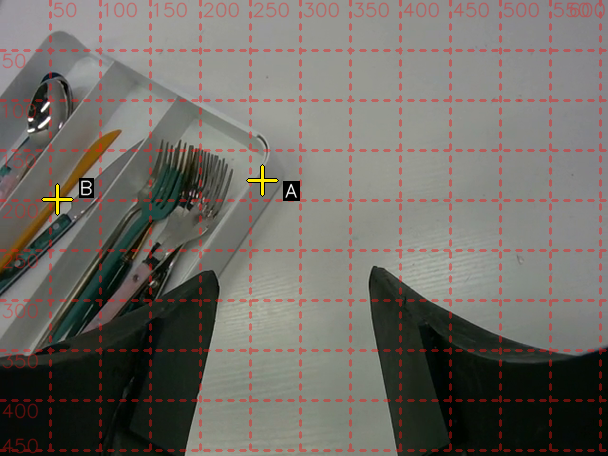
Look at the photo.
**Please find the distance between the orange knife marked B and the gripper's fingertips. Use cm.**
29.1 centimeters

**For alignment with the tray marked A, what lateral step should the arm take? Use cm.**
left by 2.6 centimeters

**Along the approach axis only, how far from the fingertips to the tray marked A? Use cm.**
12.5 centimeters

